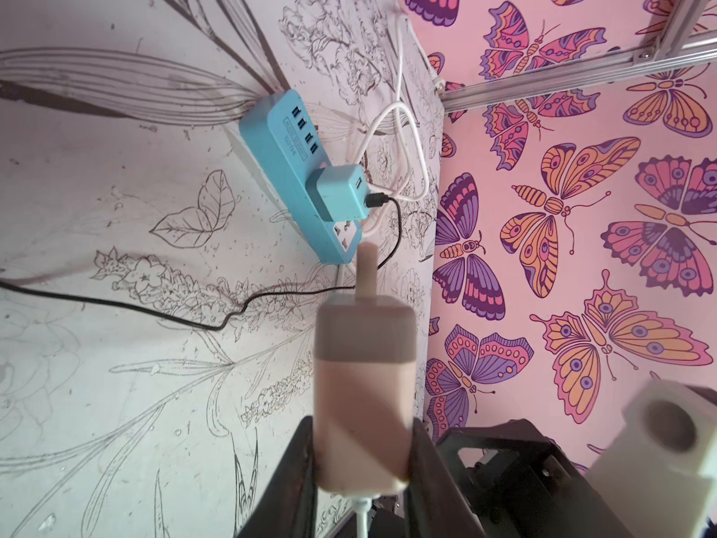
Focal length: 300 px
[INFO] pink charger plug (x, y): 362,367
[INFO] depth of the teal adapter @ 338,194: 9.7 in
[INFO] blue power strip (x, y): 291,168
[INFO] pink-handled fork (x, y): not in frame
